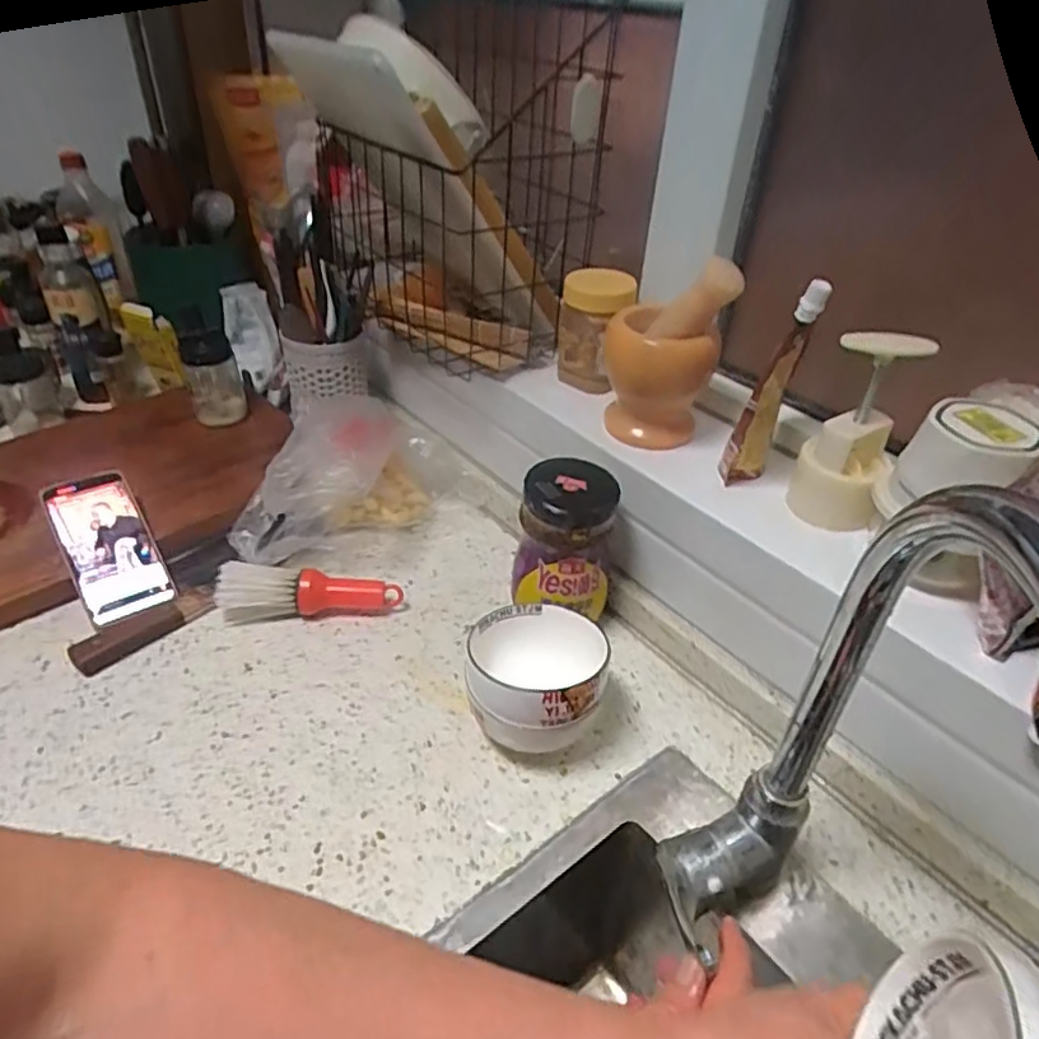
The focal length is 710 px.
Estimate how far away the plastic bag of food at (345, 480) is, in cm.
71.5
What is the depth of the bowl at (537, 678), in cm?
55.7
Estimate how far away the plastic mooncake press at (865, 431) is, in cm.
53.3
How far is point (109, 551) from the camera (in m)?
0.67
